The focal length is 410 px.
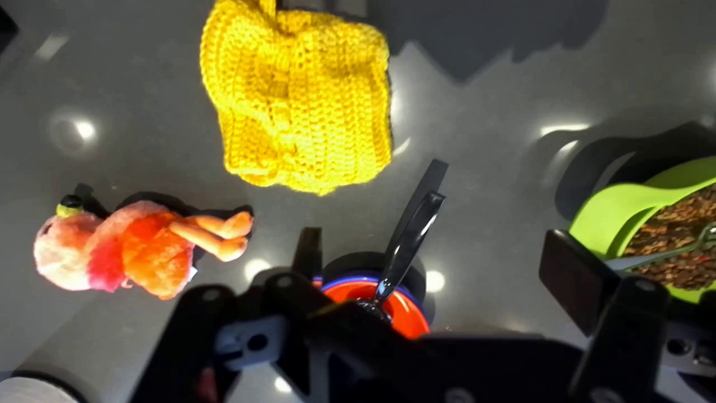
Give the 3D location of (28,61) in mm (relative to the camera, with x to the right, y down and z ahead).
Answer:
(-326, -138, 405)

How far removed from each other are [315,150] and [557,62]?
0.22m

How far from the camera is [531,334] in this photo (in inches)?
18.63

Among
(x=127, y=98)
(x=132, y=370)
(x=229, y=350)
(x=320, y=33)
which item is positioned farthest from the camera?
(x=132, y=370)

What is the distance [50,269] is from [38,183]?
11.0cm

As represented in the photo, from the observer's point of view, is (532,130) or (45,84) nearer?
(532,130)

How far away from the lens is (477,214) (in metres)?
0.42

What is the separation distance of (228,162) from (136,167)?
0.12 metres

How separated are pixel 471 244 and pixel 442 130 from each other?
0.13 meters

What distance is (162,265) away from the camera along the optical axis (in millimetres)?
410

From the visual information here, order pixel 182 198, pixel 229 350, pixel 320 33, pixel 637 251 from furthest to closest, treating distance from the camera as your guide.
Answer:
pixel 182 198 → pixel 637 251 → pixel 320 33 → pixel 229 350

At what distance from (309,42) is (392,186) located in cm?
15.8

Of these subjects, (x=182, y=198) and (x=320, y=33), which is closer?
(x=320, y=33)

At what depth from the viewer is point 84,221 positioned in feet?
1.45

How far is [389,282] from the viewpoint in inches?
16.01

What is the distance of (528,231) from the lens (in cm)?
42.2

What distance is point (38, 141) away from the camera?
0.44 m

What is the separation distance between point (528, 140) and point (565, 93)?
0.164ft

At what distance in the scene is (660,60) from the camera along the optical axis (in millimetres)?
345

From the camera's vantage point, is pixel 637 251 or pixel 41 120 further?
pixel 41 120

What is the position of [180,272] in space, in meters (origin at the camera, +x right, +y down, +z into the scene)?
(-0.183, 0.073, 0.422)

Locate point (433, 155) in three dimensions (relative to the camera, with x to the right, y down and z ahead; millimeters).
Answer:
(73, -45, 400)

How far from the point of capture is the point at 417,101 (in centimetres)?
38.1
